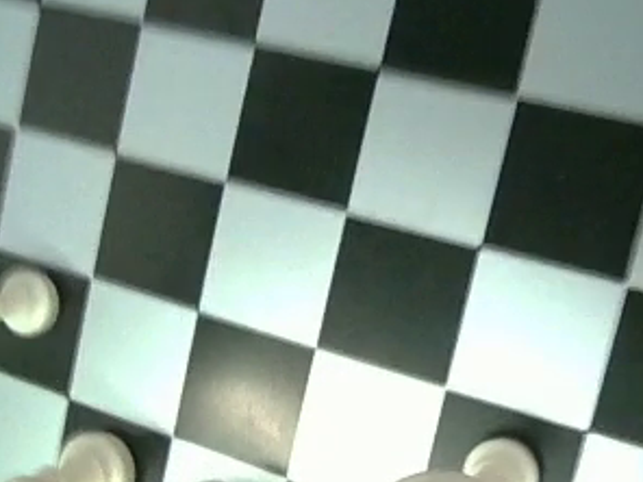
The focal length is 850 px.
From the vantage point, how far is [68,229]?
223 mm

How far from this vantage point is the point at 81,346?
0.725 feet

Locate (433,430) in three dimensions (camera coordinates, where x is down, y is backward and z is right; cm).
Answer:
(4.1, -18.2, 2.4)

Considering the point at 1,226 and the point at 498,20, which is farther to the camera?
the point at 1,226

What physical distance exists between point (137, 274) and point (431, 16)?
93 mm

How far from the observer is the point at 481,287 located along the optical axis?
17.8cm

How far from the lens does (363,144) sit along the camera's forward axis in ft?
0.621

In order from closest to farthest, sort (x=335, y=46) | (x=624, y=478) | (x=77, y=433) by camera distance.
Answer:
(x=624, y=478) → (x=335, y=46) → (x=77, y=433)

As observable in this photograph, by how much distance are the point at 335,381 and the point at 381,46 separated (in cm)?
7.5

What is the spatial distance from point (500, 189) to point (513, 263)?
0.016 m

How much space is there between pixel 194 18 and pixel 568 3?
0.088m

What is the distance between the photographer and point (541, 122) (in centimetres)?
17.3

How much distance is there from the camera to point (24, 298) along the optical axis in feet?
0.717

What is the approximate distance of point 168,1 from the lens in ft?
0.690

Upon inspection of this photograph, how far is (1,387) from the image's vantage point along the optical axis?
0.761 ft

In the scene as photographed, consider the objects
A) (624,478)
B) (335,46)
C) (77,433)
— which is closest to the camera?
(624,478)

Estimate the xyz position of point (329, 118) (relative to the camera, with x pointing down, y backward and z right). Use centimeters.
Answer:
(-2.7, -19.3, 0.2)

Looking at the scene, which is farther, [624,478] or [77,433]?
[77,433]

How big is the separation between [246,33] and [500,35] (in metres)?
0.060

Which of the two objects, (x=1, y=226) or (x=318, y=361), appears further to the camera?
(x=1, y=226)

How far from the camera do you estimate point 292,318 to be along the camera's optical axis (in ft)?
0.644

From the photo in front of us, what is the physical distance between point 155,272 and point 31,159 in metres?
0.046

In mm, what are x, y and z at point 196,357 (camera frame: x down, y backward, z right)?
(28, -207, -29)
